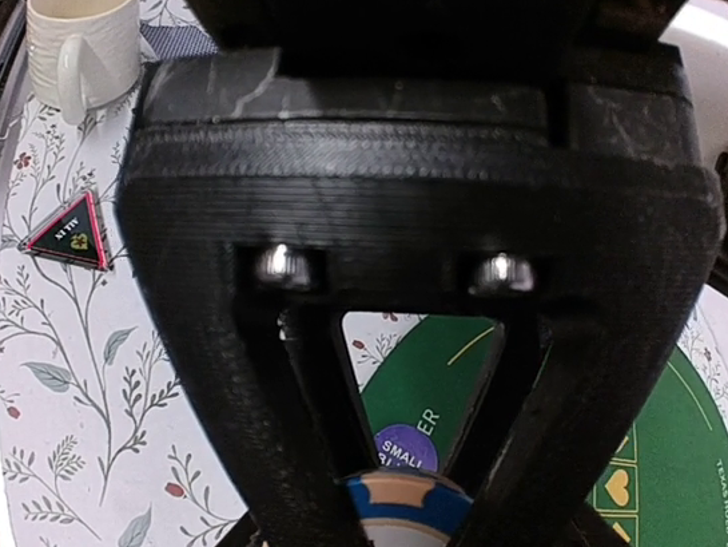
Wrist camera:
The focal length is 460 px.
Okay so which is closer to the fingers, the black triangular marker or the purple button?
The purple button
Is the fingertip distance to the blue-white poker chip shorter than 20 mm?
No
